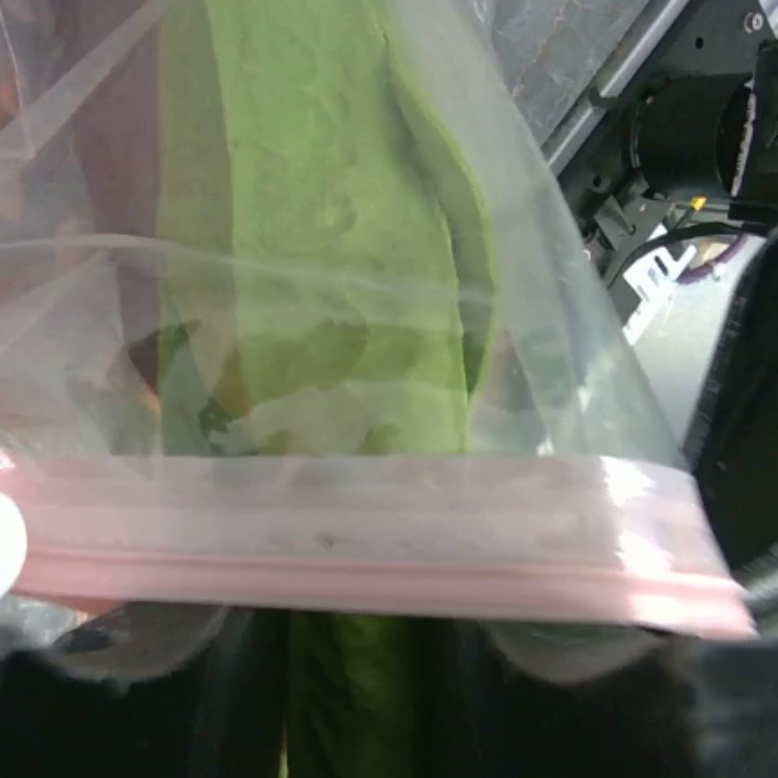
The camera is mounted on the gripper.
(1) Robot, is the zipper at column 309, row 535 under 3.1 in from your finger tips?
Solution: Yes.
